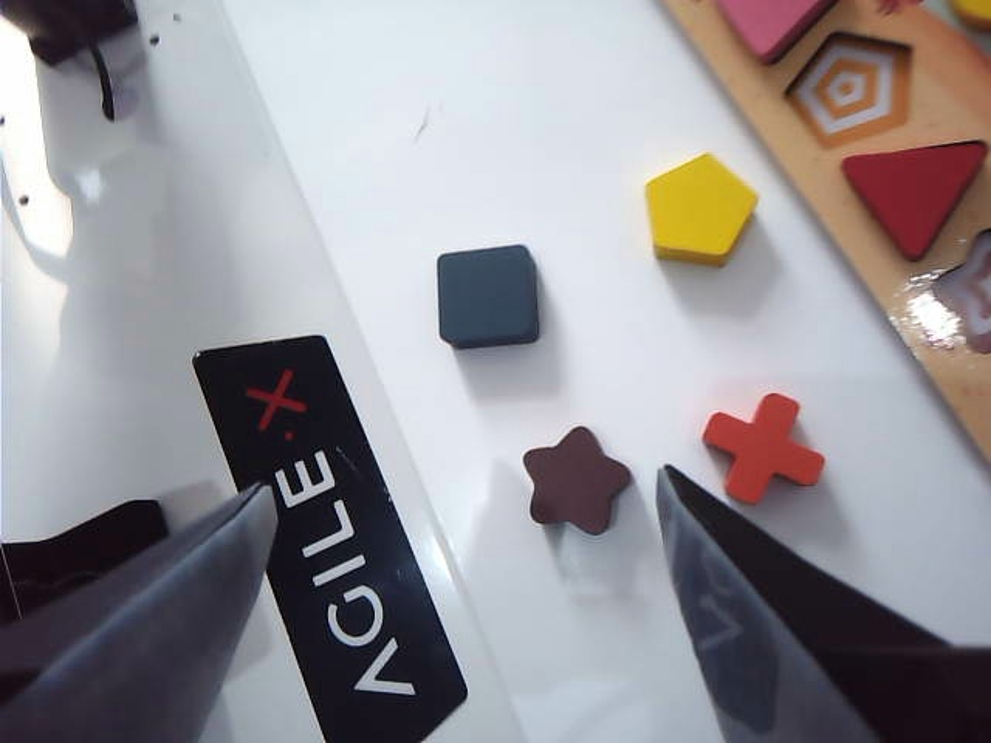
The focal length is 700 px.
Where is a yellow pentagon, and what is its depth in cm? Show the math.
Location: (700, 208)
Opposite edges: (668, 257), (718, 161)
Span in the image = sqrt((718 - 668)^2 + (257 - 161)^2) = 108 px
Physical span: about 3.4 cm
Depth = focal length * physical span / span in the image = 700 * 3.4 / 108 = 22.0 cm
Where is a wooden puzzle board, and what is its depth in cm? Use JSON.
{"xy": [951, 70], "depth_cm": 20.4}
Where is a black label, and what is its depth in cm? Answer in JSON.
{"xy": [377, 661], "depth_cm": 28.0}
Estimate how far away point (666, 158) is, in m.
0.242
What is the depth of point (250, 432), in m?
0.307
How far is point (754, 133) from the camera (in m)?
0.234
